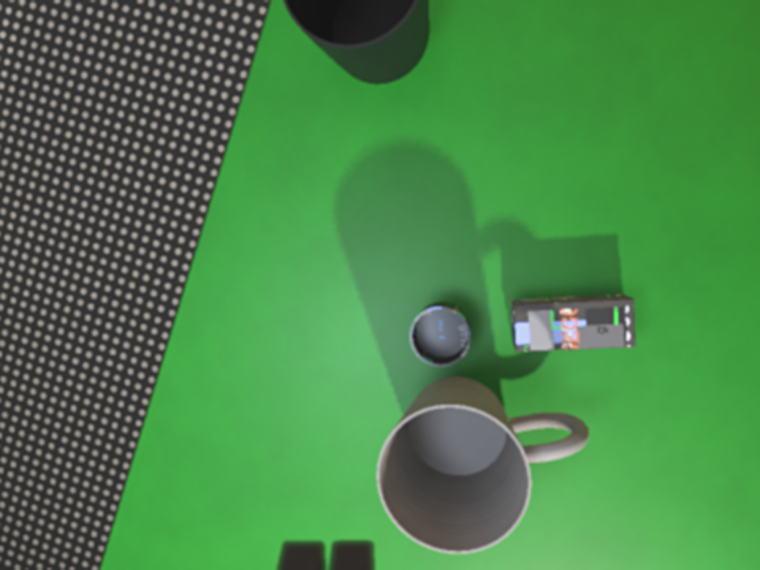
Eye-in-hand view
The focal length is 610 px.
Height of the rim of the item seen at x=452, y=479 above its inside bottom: 9.3 cm
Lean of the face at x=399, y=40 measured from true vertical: 2°
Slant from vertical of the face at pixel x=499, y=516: 4°
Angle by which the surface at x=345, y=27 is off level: 0°
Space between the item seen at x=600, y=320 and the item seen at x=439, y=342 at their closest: 2.9 cm
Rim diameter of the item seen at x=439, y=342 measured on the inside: 3.7 cm
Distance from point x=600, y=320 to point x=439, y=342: 10.8 cm
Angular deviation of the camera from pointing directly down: 10°
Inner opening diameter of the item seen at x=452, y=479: 8.3 cm
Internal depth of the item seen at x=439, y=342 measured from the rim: 2.5 cm
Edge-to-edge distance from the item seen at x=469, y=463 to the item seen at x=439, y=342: 1.2 cm
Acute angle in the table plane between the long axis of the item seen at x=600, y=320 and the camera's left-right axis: 4°
